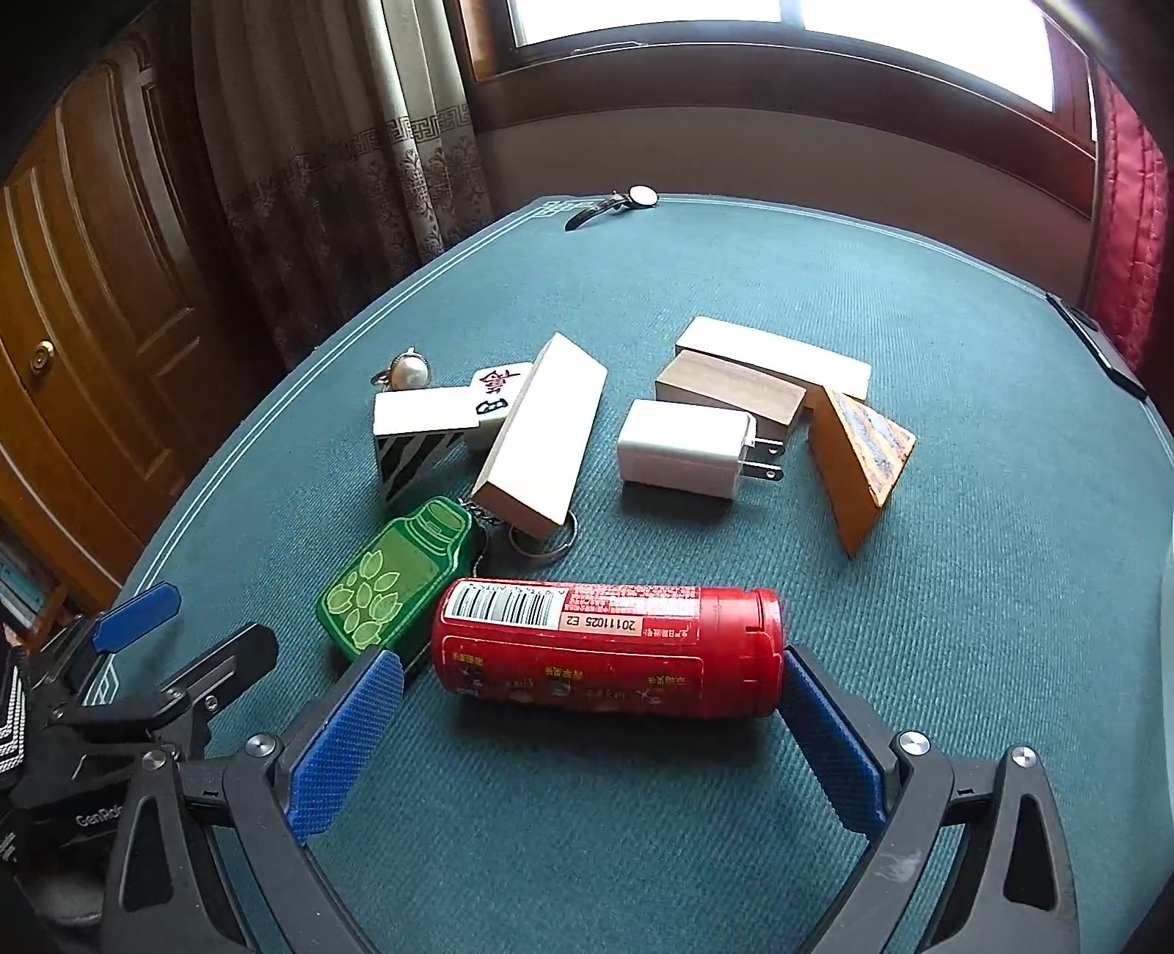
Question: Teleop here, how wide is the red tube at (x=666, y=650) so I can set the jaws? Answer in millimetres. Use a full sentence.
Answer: Side to side, the width of the red tube at (x=666, y=650) is about 32 mm.

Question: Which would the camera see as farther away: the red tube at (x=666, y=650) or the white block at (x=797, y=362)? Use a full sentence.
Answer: In this photo, of the red tube at (x=666, y=650) and the white block at (x=797, y=362), the more distant one is the white block.

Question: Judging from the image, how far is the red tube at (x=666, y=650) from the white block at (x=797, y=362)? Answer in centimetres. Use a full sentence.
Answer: The distance separating the red tube at (x=666, y=650) and the white block at (x=797, y=362) is roughly 14.6 cm.

